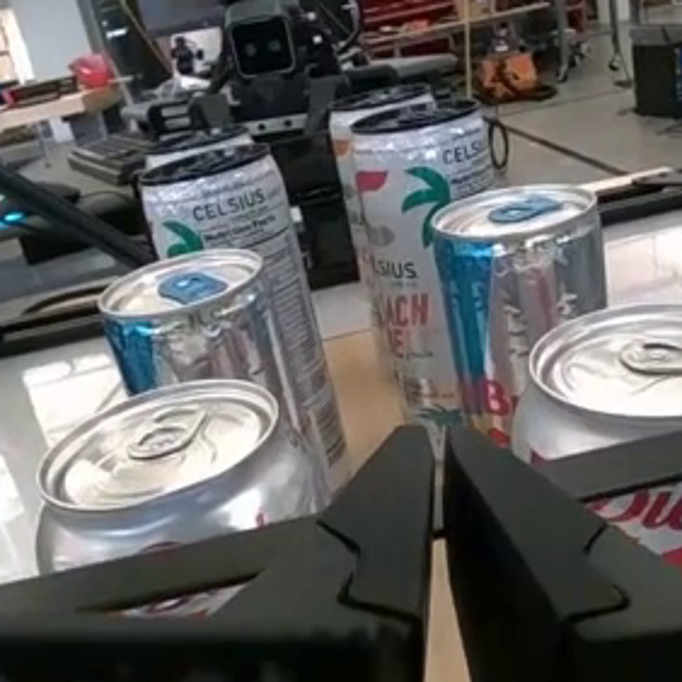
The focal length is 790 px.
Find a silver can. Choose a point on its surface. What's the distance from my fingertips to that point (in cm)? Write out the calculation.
Where the fingertips would meet: pixel (441, 460), depth ~ 10.9 cm
Silver can: pixel (187, 467), depth ~ 16.7 cm
Ahead = object depth - fingertip depth = 16.7 - 10.9 = 5.8 cm
Right of the fingertips ~ -4.9 cm
Down from the fingertips ~ 1.2 cm
Straight-line distance = sqrt(ahead**2 + right**2 + down**2) = sqrt(5.8**2 + (-4.9)**2 + 1.2**2) = 7.7 cm
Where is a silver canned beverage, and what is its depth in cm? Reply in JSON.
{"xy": [417, 143], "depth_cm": 30.6}
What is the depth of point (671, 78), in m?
4.425
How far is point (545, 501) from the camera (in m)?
0.080
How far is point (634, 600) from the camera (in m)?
0.061
